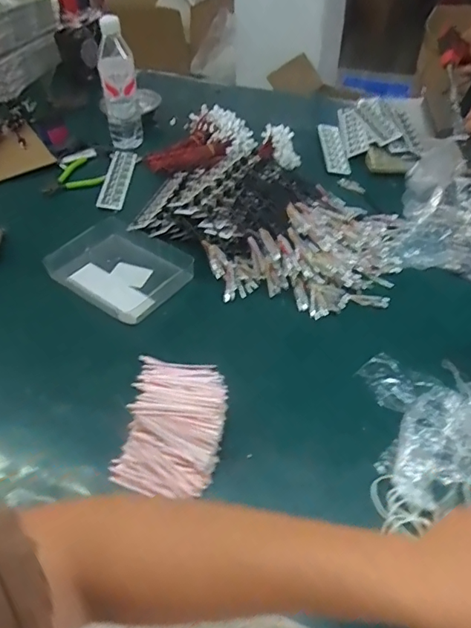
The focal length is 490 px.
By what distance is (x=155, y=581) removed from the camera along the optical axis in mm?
277

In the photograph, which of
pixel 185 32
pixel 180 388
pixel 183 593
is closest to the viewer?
pixel 183 593

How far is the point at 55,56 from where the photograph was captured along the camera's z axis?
119.0cm

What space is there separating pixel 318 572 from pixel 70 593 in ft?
0.472

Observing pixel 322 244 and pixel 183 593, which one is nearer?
pixel 183 593

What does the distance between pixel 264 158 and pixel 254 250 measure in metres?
0.184

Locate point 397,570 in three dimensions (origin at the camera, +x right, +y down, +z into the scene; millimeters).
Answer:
(100, 158, 296)

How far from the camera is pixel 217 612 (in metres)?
0.284

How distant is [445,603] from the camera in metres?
0.288

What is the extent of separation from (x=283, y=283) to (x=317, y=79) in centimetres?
156.8

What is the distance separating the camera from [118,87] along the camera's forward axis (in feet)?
2.833

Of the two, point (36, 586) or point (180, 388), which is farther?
point (180, 388)

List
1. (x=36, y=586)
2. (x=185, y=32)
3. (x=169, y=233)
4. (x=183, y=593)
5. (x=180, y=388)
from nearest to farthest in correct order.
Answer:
(x=36, y=586)
(x=183, y=593)
(x=180, y=388)
(x=169, y=233)
(x=185, y=32)

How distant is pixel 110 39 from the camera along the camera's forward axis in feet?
2.775

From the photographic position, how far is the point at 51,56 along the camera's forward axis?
3.871 ft

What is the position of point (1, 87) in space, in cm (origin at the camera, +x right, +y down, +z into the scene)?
(-53.9, -52.3, 112.8)

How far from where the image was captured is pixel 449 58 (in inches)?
38.07

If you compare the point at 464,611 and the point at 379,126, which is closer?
the point at 464,611

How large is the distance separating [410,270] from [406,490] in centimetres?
34.7

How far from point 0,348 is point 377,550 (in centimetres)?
77.1

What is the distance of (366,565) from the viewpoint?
295 millimetres

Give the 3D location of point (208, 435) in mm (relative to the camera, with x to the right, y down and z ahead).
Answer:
(-28, 126, 502)

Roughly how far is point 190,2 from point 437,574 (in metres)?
2.328
